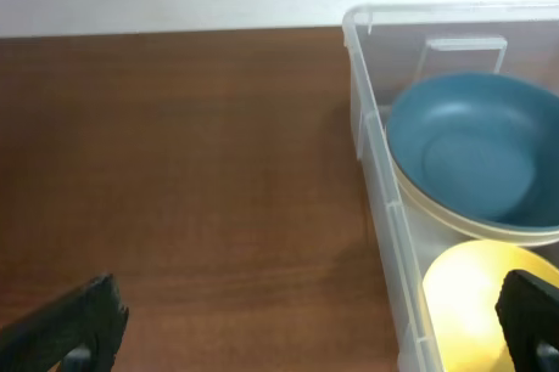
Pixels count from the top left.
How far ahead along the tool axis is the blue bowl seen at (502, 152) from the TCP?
31.0 centimeters
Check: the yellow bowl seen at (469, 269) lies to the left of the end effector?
no
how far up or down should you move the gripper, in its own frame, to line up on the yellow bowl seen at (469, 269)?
14.7 centimeters down
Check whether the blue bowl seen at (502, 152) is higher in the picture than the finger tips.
yes
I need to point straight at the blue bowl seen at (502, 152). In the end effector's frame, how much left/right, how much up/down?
20.0 centimeters to the right, 11.1 centimeters down
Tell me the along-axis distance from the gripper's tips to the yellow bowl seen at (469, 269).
17.0 centimeters
